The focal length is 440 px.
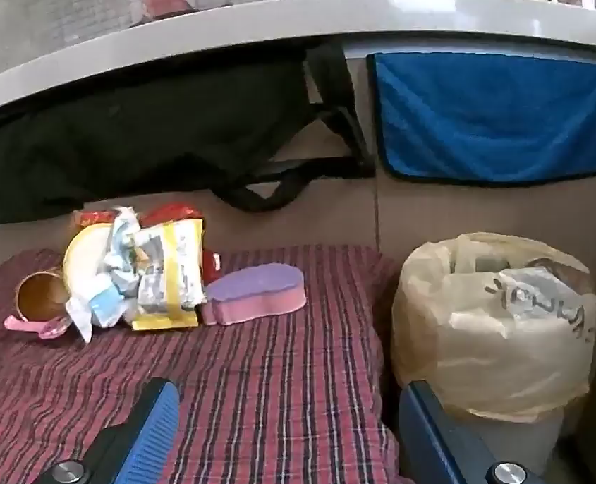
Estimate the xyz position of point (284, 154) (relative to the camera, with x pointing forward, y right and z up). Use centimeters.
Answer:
(56.0, -1.7, 11.5)

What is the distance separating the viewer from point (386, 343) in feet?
1.568

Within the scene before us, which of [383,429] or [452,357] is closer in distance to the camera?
[383,429]

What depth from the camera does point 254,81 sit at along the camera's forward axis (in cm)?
51.9

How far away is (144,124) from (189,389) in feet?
1.213

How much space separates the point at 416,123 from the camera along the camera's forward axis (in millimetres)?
509

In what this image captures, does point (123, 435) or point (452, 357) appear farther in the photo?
point (452, 357)

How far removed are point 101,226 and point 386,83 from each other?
371 millimetres

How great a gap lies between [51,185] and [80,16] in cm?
78.4

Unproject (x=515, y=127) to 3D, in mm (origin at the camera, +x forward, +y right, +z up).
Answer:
(499, 283, 152)

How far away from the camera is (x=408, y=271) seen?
47.1 centimetres

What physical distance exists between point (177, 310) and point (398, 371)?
0.237 m

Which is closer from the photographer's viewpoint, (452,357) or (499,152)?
(452,357)

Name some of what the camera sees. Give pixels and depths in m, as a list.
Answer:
- yellowish bag (491, 331): 0.357 m
- blue towel (494, 116): 0.499 m
- black bag (117, 148): 0.550 m
- purple-pink sponge (258, 294): 0.420 m
- yellow plate (82, 257): 0.405 m
- red plaid cloth (244, 430): 0.277 m

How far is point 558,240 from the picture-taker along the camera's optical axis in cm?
55.1

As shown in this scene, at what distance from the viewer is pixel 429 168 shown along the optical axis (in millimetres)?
529

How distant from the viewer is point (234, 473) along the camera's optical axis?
0.241m

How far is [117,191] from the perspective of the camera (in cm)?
59.3
